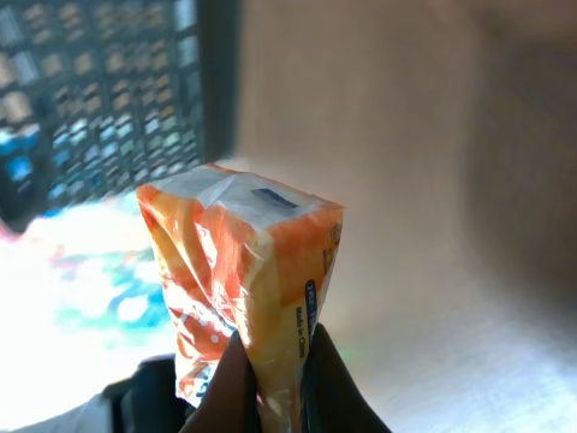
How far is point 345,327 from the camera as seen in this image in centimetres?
22.0

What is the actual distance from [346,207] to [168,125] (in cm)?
30.4

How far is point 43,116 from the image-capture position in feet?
1.21

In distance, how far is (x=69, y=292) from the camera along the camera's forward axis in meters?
1.17

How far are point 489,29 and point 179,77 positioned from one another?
1.141 feet

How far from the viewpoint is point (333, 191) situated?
203mm

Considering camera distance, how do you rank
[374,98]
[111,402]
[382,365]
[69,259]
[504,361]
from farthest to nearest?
[69,259] > [111,402] > [382,365] > [374,98] > [504,361]

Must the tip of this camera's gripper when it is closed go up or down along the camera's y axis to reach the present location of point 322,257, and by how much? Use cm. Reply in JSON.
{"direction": "up", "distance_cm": 2.7}

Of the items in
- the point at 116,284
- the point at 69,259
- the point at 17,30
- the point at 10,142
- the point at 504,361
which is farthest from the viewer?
the point at 116,284

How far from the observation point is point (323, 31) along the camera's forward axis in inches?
7.20

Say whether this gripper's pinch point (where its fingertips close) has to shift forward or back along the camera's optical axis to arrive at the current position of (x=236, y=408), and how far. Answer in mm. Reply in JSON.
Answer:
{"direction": "back", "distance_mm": 35}

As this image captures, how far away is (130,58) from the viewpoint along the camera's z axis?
1.180ft

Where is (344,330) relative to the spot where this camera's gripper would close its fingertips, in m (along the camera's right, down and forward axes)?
(0.036, 0.030, 0.128)

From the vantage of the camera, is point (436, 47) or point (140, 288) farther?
point (140, 288)

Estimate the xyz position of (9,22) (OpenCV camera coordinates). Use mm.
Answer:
(-227, -158, 302)

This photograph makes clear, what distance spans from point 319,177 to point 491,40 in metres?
0.13

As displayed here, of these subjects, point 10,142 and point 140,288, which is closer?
point 10,142

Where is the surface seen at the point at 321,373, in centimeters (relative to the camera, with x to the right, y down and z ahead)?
(0.6, 2.8, 6.9)

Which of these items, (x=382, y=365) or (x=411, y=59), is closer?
(x=411, y=59)

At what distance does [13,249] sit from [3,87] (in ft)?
2.77

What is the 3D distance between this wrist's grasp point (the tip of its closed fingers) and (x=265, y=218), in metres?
0.04

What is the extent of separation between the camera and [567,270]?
0.09 metres

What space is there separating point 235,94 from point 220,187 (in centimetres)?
33.0

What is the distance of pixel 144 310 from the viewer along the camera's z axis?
135.6 centimetres

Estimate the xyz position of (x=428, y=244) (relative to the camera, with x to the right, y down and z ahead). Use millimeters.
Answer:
(47, 10, 134)

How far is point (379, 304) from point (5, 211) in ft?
1.43

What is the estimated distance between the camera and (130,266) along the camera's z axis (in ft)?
3.96
